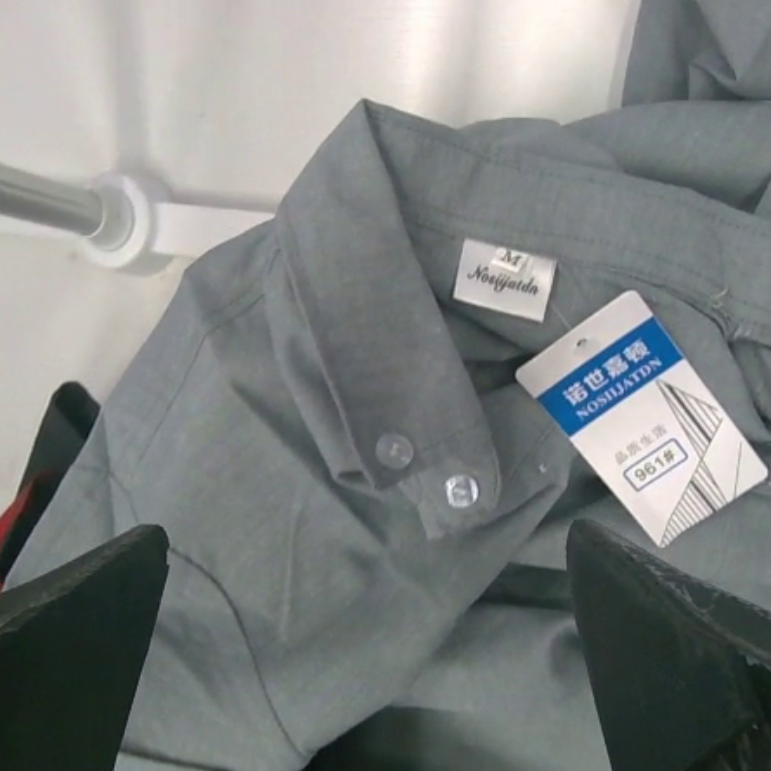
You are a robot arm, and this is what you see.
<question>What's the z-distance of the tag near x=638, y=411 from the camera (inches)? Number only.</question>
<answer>9.5</answer>
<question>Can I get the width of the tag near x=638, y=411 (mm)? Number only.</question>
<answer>48</answer>
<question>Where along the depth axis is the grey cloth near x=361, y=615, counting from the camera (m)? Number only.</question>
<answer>0.256</answer>
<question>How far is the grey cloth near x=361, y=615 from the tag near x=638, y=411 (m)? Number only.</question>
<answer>0.128</answer>
